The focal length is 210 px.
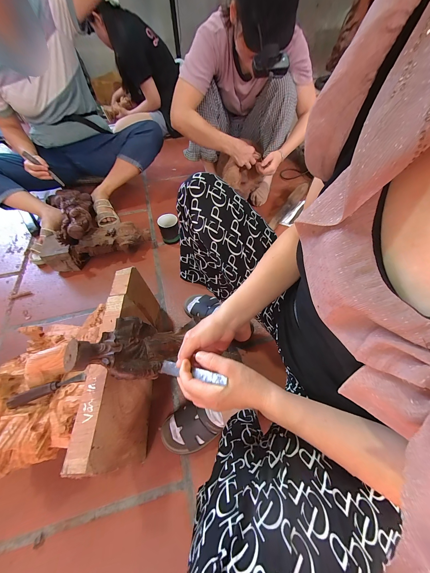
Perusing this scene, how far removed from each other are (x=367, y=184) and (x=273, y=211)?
3.096ft

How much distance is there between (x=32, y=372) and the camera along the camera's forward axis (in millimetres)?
441

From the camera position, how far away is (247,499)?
26.1cm

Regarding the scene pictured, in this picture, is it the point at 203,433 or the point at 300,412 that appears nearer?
the point at 300,412

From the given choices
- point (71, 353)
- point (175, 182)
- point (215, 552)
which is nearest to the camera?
point (215, 552)

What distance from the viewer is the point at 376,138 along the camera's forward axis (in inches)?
5.33

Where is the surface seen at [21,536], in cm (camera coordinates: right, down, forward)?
(-38.9, 50.2, 42.1)

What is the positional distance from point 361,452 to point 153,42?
193.8cm

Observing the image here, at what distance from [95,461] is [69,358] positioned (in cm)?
16.3

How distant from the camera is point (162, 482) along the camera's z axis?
46.8 centimetres

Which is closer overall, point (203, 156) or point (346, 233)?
point (346, 233)

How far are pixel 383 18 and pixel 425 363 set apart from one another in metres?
0.220

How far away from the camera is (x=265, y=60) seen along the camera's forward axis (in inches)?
24.11

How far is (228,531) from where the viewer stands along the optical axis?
24.1 centimetres

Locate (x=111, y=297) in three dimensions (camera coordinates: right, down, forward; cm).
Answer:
(-23.6, 2.5, 47.9)

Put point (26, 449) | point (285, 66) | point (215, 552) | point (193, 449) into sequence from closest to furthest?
point (215, 552), point (26, 449), point (193, 449), point (285, 66)

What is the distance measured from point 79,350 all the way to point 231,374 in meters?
0.232

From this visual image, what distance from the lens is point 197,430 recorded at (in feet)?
1.540

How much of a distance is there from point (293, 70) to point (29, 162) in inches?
40.92

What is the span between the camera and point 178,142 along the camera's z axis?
1.450 meters

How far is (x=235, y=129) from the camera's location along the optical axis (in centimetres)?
101.8

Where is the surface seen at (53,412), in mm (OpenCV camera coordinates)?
(-321, 250, 416)

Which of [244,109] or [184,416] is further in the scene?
[244,109]
